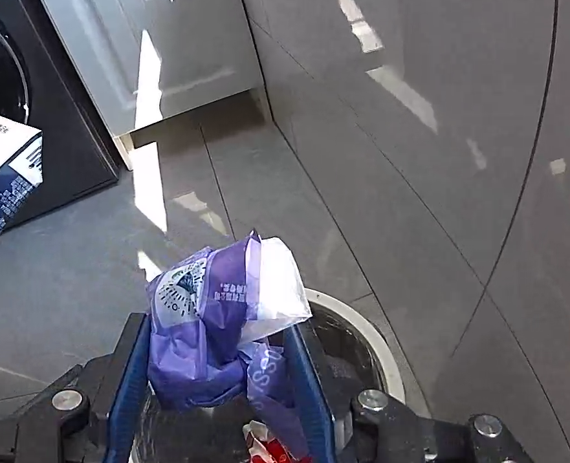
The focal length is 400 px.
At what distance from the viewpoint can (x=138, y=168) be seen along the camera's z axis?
100.1 centimetres

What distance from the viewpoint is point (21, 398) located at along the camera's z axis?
1.978 feet

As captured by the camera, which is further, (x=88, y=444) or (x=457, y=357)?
(x=457, y=357)

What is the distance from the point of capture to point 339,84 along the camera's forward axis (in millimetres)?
464

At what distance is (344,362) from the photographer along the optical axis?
1.220 ft

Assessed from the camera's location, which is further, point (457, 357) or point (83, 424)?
point (457, 357)

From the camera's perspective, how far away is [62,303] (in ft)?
2.449

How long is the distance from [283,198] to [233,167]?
0.575 feet

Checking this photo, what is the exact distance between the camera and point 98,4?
0.669 metres

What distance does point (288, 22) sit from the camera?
0.543m

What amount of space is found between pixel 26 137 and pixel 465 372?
16.74 inches

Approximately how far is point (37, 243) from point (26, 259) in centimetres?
5.4

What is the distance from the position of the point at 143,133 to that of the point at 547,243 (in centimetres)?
111.7

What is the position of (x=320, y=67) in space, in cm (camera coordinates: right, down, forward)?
(5.4, -21.8, 50.4)

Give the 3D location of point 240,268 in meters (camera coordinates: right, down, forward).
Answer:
(-0.013, 0.011, 0.116)

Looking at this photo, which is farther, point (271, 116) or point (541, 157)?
point (271, 116)

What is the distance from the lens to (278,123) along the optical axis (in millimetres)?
985

